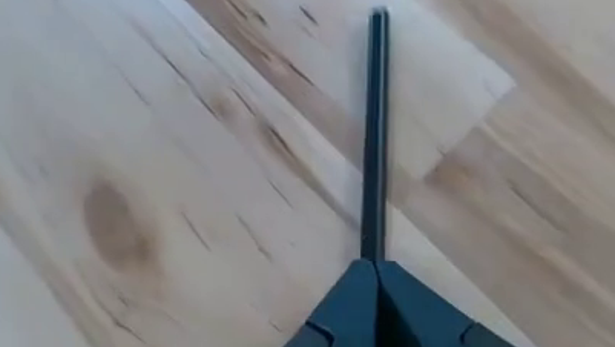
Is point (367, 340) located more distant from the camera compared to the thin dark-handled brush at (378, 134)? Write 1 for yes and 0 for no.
0
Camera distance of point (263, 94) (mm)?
146 millimeters
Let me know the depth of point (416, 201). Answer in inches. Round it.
5 inches
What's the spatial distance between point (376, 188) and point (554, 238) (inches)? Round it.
2 inches
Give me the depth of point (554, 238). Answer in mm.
114 millimeters
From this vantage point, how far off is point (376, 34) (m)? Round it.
0.14 meters
